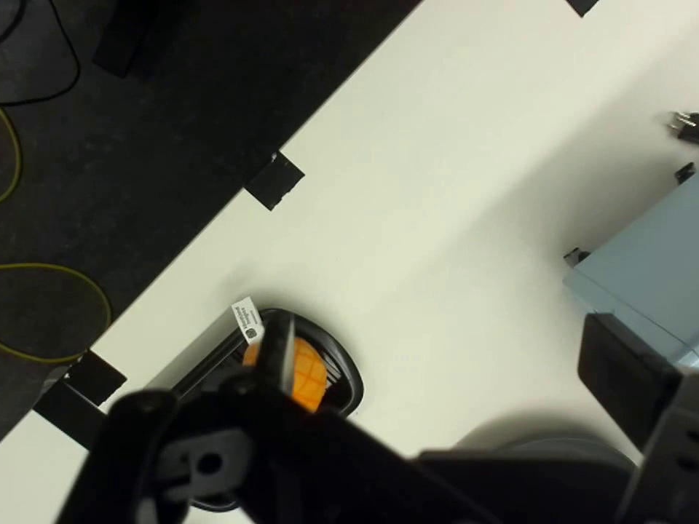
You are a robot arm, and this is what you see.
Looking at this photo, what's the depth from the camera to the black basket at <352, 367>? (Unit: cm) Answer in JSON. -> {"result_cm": 56.2}
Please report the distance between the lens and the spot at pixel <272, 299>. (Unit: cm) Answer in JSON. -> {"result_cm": 55.3}
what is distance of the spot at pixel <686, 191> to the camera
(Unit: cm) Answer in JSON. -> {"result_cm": 50.1}
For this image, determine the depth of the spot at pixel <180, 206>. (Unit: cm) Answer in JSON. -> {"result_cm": 134.3}
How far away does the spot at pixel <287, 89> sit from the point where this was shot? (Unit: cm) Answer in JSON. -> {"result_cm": 128.7}
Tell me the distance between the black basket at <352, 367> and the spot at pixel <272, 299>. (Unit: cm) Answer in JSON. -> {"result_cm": 11.1}
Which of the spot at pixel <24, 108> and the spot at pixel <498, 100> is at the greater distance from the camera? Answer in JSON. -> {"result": "spot at pixel <24, 108>"}
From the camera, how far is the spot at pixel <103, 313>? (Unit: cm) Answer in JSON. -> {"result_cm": 140.5}
